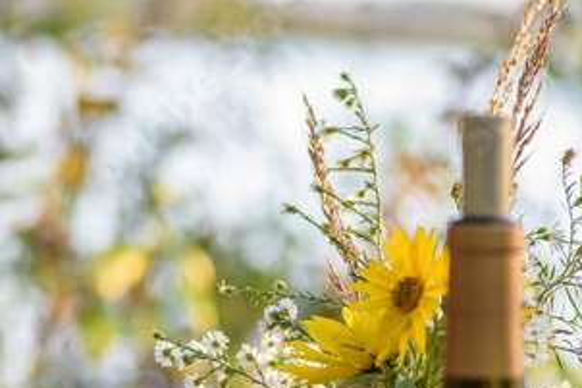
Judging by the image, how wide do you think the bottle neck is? 3.1 cm
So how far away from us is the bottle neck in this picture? 77.3 cm
